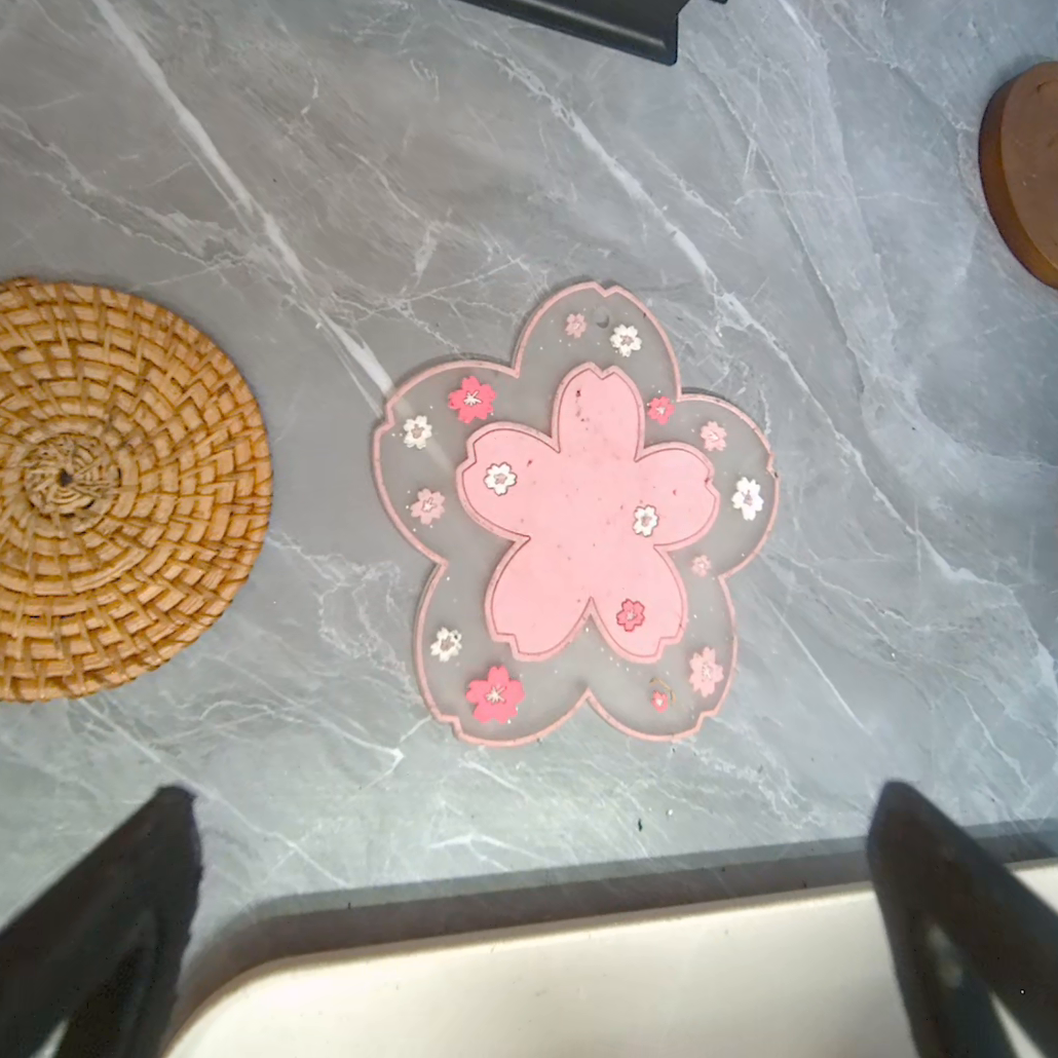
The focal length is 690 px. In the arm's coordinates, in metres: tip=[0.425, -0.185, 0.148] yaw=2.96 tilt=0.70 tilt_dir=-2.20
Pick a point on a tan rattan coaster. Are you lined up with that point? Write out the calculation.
Tan rattan coaster: pixel (43, 471)
Spot straight below the gripper: (381, 673)
Gap right in the image ≈ -0.095 m
Gap up in the image ≈ 0.056 m
Image right, in the arm's axes = (cos(yaw), sin(yaw)) = (cos(2.96), sin(2.96)) = (-0.984, 0.181)
Image up, in the arm's axes = (-sin(yaw), cos(yaw)) = (-0.181, -0.984)
Move = gap right * image right + gap up * image up = -0.095 * (-0.984, 0.181) + 0.056 * (-0.181, -0.984) = (0.083, -0.072) m
New position = tip + move = (0.425, -0.185) + (0.083, -0.072) = (0.508, -0.257) m
Length of the move = sqrt(0.083^2 + (-0.072)^2) = 0.110 m
Lined up (within 0.02 m)? 0.110 >= 0.02, so no
